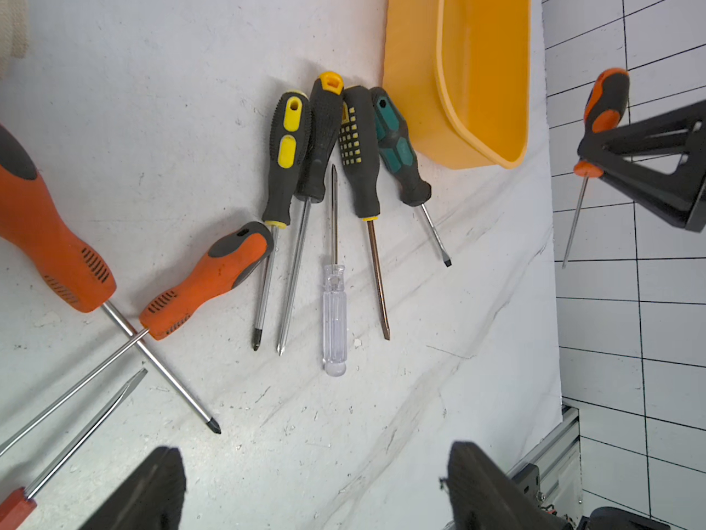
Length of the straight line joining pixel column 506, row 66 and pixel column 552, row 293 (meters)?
Best guess: 0.370 m.
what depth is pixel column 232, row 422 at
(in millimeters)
Estimated at 220 mm.
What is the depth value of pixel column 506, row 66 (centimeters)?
I'd say 41.9 cm.
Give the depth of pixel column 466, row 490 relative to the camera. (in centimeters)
9.1 cm, roughly.
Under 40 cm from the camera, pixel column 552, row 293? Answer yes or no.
No
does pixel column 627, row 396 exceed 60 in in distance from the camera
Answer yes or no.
No
